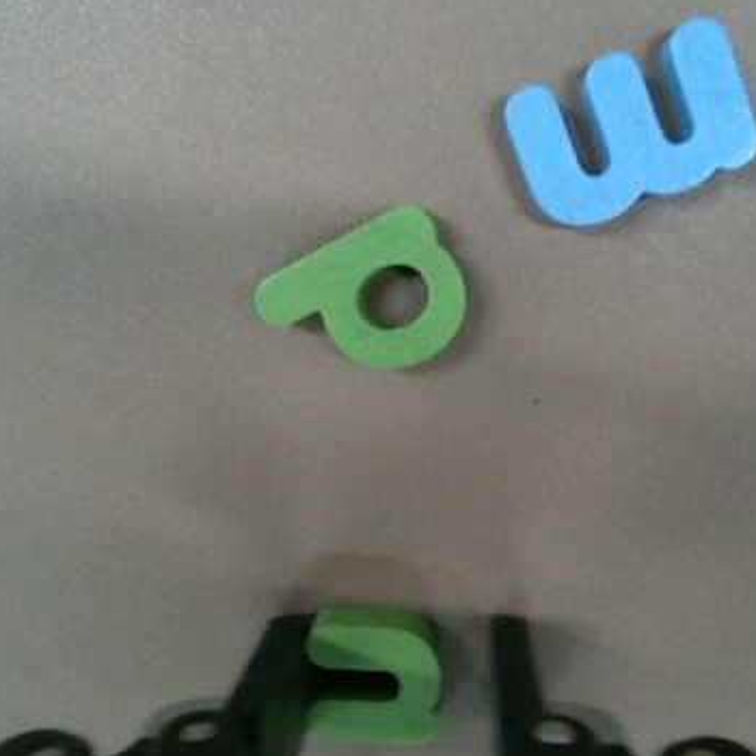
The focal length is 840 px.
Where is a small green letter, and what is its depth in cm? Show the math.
Pixel: (325, 284)
Endpoints: (333, 243), (401, 366)
Size in the image = √((401 − 333)² + (366 − 243)²) = 141 px
Physical size ≈ 2.3 cm
Distance = focal length × physical size ÷ size in the image = 840 × 2.3 ÷ 141 = 13.7 cm
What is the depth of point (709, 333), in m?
0.142
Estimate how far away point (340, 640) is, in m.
0.145
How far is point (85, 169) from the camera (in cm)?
14.0
